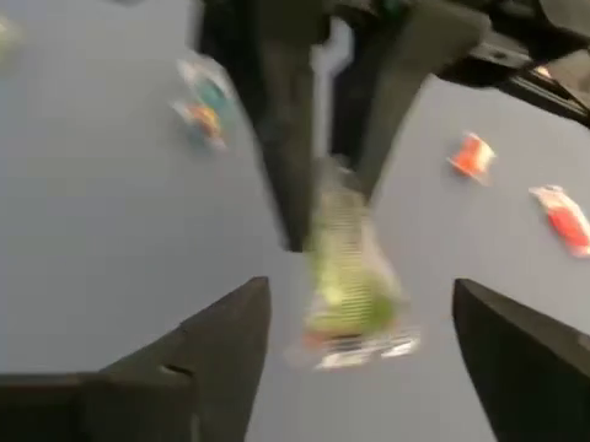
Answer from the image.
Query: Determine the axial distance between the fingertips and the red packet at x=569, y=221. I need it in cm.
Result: 23.3
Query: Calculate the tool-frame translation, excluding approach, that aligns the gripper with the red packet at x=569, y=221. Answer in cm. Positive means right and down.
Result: +20.5, +6.6
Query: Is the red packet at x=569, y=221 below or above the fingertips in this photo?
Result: above
